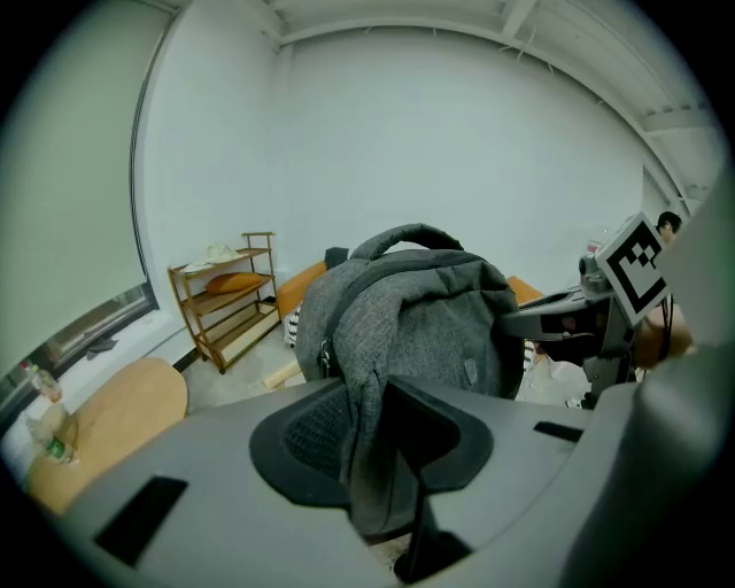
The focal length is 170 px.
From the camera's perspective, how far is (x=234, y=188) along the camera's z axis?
1198 mm

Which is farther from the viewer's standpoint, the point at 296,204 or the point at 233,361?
the point at 296,204

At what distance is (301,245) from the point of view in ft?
5.776

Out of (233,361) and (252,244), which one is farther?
(252,244)

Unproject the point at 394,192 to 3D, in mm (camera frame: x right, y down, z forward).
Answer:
(228, -913, 1424)

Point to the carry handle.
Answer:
(416, 238)

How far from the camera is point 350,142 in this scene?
129.6cm

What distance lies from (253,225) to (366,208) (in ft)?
3.861

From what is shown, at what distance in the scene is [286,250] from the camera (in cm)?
181.0

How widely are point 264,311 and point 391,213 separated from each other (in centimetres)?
164.9

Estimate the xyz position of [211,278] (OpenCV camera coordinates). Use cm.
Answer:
(-125.6, -12.0, 110.4)

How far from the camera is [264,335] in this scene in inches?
56.81

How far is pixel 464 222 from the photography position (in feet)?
4.602

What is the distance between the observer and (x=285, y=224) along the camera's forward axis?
169.2cm

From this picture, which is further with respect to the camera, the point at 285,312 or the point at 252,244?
the point at 252,244

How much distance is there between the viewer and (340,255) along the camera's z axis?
1649mm

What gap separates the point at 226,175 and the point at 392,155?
146.5 centimetres

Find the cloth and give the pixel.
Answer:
[379,346]

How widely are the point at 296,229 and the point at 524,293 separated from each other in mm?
2207
